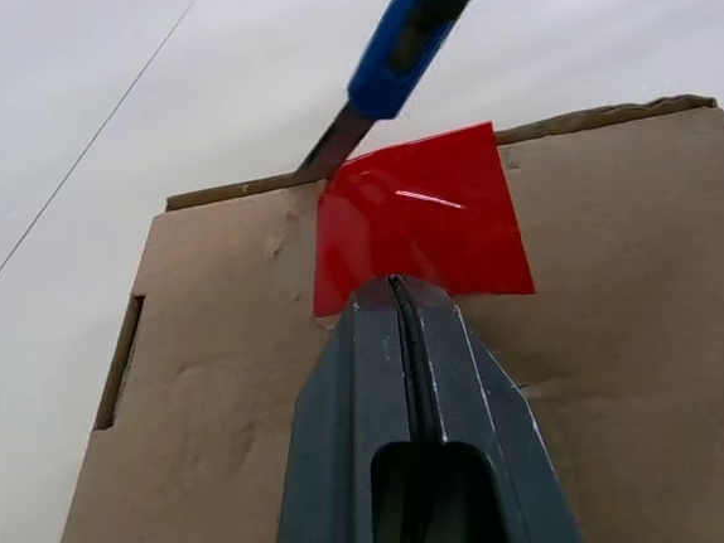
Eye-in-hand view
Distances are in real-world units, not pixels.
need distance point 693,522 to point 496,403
about 38 mm
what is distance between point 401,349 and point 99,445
about 73 mm
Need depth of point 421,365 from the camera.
about 64 mm
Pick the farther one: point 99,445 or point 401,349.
point 99,445
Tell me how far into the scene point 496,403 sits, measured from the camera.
about 65 mm
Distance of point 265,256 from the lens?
about 123 mm
